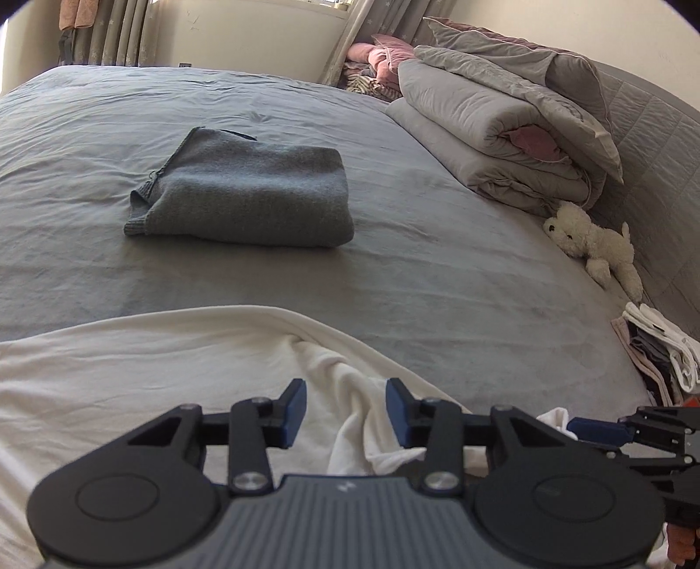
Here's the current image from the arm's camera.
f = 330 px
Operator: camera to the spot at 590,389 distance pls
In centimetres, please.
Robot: 32.0
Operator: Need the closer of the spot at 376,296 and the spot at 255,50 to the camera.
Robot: spot at 376,296
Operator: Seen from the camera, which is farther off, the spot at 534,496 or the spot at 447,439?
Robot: spot at 447,439
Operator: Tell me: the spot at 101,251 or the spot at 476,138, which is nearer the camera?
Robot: spot at 101,251
